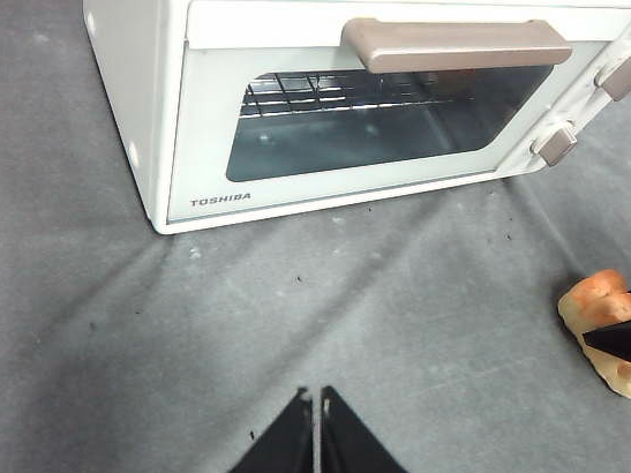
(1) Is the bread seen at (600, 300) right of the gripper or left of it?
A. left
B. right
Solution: B
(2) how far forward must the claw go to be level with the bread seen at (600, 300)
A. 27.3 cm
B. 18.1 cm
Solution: A
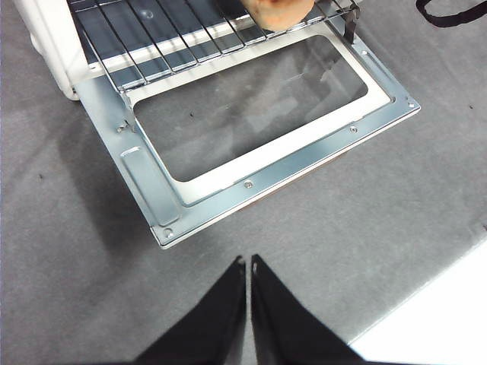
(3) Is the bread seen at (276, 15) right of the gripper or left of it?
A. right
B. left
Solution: A
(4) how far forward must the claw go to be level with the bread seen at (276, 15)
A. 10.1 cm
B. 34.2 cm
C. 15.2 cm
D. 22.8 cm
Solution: D
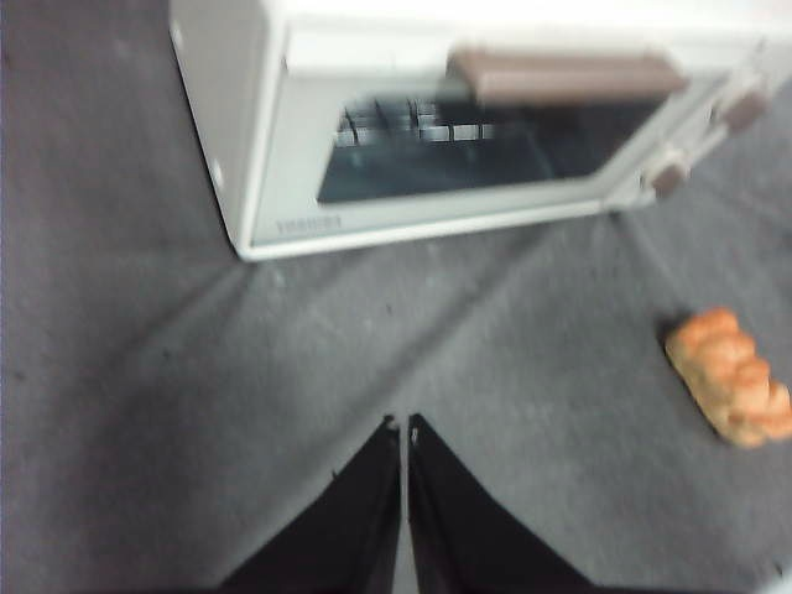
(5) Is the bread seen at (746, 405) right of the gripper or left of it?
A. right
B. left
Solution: A
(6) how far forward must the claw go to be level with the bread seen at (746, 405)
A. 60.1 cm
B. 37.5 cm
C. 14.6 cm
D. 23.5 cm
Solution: D
